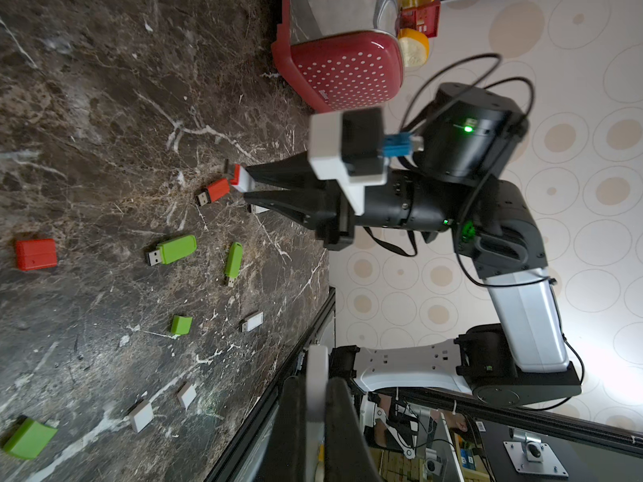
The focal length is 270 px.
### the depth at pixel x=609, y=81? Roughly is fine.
0.59 metres

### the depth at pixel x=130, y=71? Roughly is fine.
0.22 metres

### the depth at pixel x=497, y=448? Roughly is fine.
0.82 metres

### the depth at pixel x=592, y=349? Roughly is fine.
0.71 metres

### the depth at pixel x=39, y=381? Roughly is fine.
0.17 metres

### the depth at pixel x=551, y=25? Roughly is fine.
0.60 metres

